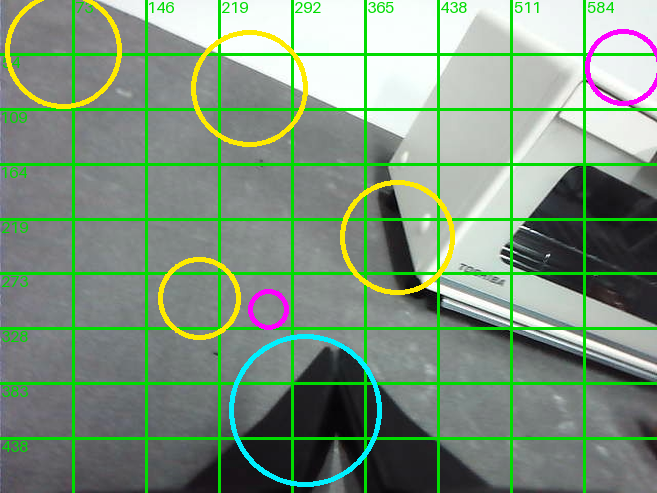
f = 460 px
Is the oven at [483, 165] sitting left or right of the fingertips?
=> That's right.
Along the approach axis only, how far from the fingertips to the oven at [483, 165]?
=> The oven at [483, 165] is 0.224 m ahead.
